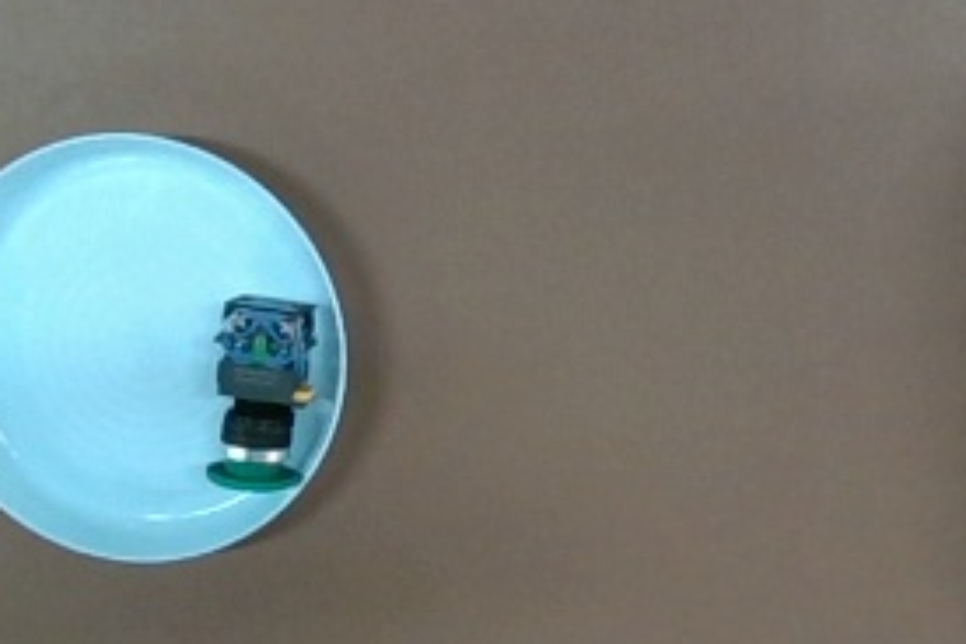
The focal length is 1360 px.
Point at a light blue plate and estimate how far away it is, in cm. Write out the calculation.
Pixel: (85, 274)
Opposite edges: (133, 134), (133, 561)
Size in pixels = 561 - 134 = 427 px
Real size ≈ 18.4 cm
Depth = focal length · real size / size in pixels = 1360 · 18.4 / 427 = 58.6 cm
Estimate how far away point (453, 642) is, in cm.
59.9
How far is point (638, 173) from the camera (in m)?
0.564
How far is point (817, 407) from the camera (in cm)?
57.4
